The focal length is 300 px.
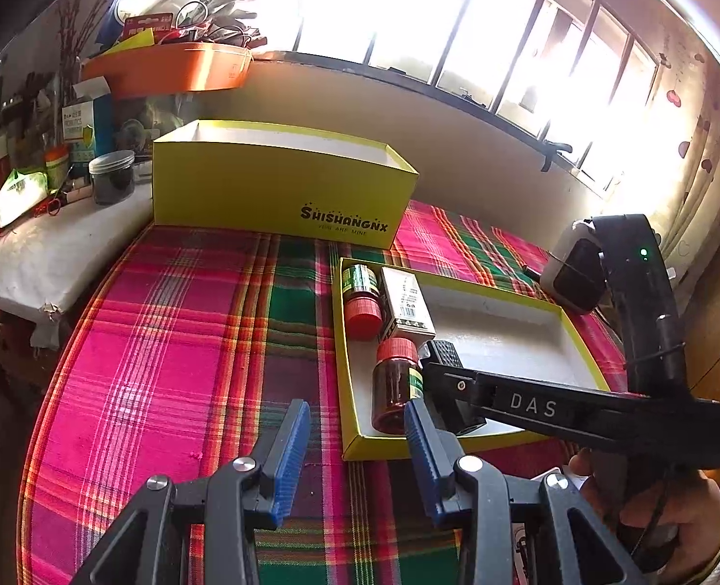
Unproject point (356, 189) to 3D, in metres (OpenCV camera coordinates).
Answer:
(-0.003, -0.103, 0.286)

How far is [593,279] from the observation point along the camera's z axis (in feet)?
1.160

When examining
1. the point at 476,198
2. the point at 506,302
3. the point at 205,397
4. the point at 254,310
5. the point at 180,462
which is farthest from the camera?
the point at 476,198

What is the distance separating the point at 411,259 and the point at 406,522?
0.268 m

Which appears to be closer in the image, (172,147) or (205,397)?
(205,397)

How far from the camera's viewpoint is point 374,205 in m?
0.301

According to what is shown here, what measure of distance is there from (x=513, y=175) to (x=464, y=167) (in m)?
0.122

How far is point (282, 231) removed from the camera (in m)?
0.304

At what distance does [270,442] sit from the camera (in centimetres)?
8.4

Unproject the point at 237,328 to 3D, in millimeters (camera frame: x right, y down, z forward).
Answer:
(-86, 24, 198)

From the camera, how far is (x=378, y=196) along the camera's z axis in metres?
0.295

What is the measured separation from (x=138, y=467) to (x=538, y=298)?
1.553 feet

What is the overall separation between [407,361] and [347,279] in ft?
0.277

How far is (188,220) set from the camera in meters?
0.273

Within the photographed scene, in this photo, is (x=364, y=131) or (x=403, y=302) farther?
(x=364, y=131)

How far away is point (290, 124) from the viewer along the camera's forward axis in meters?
0.508

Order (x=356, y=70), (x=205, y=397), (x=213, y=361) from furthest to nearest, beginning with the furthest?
(x=356, y=70), (x=213, y=361), (x=205, y=397)

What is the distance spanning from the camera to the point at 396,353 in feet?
0.575

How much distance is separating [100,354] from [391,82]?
1.985ft

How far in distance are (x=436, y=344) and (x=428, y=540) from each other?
0.421ft

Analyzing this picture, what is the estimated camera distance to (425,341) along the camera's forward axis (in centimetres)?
20.1

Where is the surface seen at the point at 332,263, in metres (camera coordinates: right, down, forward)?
(-0.026, -0.028, 0.288)

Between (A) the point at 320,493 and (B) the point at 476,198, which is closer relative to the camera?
(A) the point at 320,493
